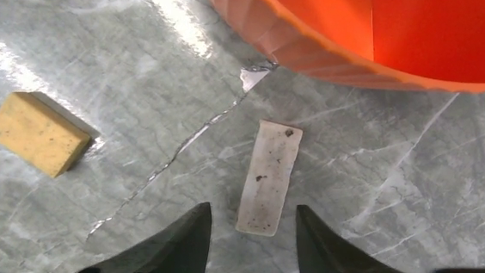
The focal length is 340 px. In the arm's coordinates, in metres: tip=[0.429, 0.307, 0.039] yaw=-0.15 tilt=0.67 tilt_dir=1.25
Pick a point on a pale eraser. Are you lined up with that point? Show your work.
Pale eraser: at (277, 143)
Where the gripper would land, going straight down: (249, 202)
Offset right in the image ≈ 0.013 m
Offset up in the image ≈ 0.028 m
Image right, in the arm's axes = (cos(yaw), sin(yaw)) = (cos(-0.15), sin(-0.15)) = (0.989, -0.149)
Image up, in the arm's axes = (-sin(yaw), cos(yaw)) = (0.149, 0.989)
Move = offset right * image right + offset up * image up = 0.013 * (0.989, -0.149) + 0.028 * (0.149, 0.989) = (0.017, 0.026) m
Goal = tip + move = (0.429, 0.307) + (0.017, 0.026) = (0.446, 0.333) m
Length of the move = sqrt(0.017^2 + 0.026^2) = 0.031 m
Lined up (within 0.02 m)? 0.031 >= 0.02, so no
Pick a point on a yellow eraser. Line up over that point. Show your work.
Yellow eraser: at (32, 130)
Where the gripper would land, going straight down: (249, 202)
Offset right in the image ≈ -0.091 m
Offset up in the image ≈ 0.037 m
Image right, in the arm's axes = (cos(yaw), sin(yaw)) = (cos(-0.15), sin(-0.15)) = (0.989, -0.149)
Image up, in the arm's axes = (-sin(yaw), cos(yaw)) = (0.149, 0.989)
Move = offset right * image right + offset up * image up = -0.091 * (0.989, -0.149) + 0.037 * (0.149, 0.989) = (-0.084, 0.050) m
Goal = tip + move = (0.429, 0.307) + (-0.084, 0.050) = (0.345, 0.357) m
Length of the move = sqrt((-0.084)^2 + 0.050^2) = 0.098 m
Lined up already (within 0.02 m)? 0.098 >= 0.02, so no
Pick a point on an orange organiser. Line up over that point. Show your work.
Orange organiser: at (389, 27)
Where the gripper would land, going straight down: (249, 202)
Offset right in the image ≈ 0.048 m
Offset up in the image ≈ 0.074 m
Image right, in the arm's axes = (cos(yaw), sin(yaw)) = (cos(-0.15), sin(-0.15)) = (0.989, -0.149)
Image up, in the arm's axes = (-sin(yaw), cos(yaw)) = (0.149, 0.989)
Move = offset right * image right + offset up * image up = 0.048 * (0.989, -0.149) + 0.074 * (0.149, 0.989) = (0.058, 0.066) m
Goal = tip + move = (0.429, 0.307) + (0.058, 0.066) = (0.487, 0.373) m
Length of the move = sqrt(0.058^2 + 0.066^2) = 0.088 m
Lined up already (within 0.02 m)? 0.088 >= 0.02, so no
